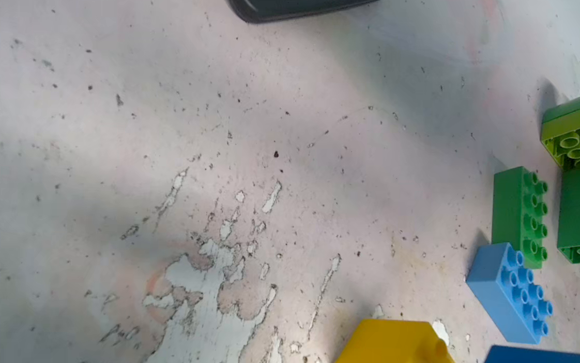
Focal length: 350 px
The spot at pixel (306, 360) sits 146 mm from the camera.
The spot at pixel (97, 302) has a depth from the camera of 107 mm.
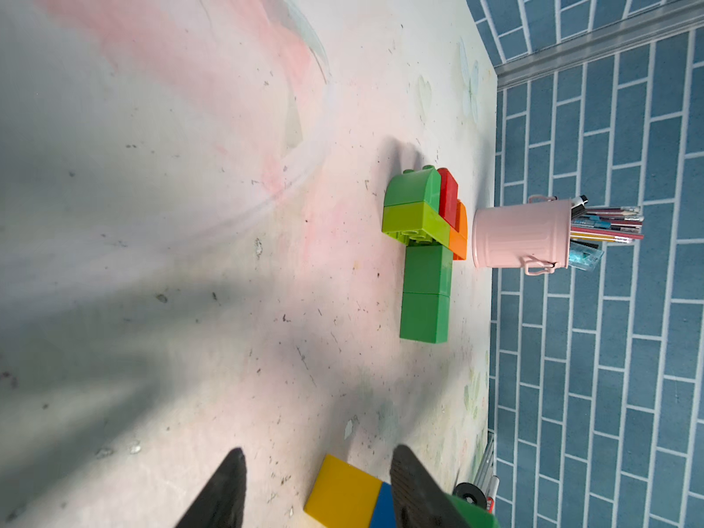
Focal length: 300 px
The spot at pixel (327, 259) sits 179 mm from the camera.
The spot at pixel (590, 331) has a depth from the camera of 630 mm.
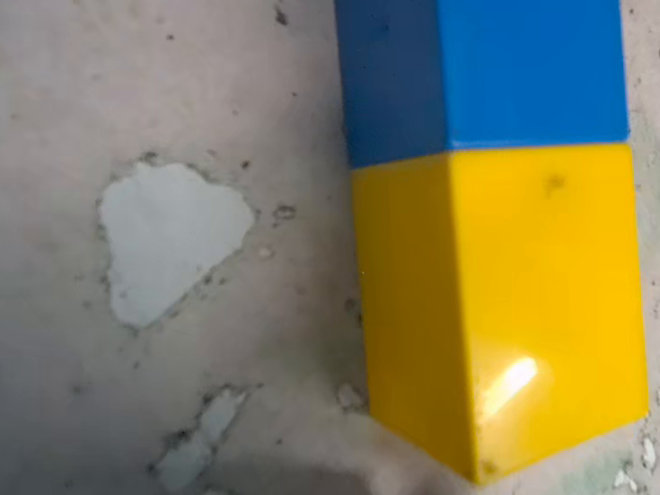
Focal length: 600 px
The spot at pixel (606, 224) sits 81 mm from the camera.
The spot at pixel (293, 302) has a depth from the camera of 96 mm.
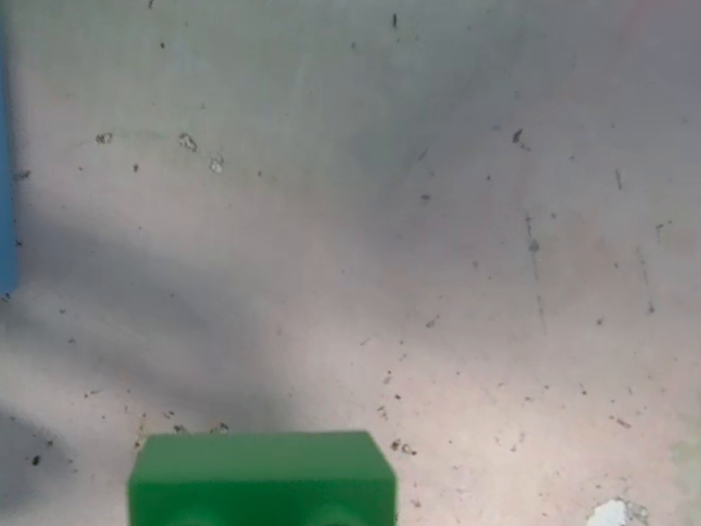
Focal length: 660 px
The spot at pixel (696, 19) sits 194 mm from the camera.
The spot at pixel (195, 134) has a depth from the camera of 170 mm.
